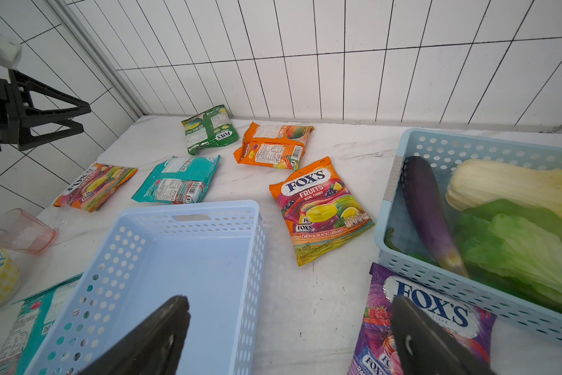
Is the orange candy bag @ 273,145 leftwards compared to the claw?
yep
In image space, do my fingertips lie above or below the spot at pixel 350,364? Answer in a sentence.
In the photo, the fingertips are above the spot at pixel 350,364.
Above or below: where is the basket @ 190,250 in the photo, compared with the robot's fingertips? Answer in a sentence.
The basket @ 190,250 appears above the robot's fingertips in the photo.
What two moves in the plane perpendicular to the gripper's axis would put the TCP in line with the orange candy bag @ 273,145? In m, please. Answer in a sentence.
It's 0.039 meters left and 0.044 meters down in the gripper's frame.
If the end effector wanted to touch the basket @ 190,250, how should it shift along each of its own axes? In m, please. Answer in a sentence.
Using the gripper's own axes, the move from the fingertips to the basket @ 190,250 is 0.181 meters left, 0.177 meters down and 0.229 meters forward.
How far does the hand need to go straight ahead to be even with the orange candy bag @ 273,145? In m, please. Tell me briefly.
Looks like 0.403 meters.
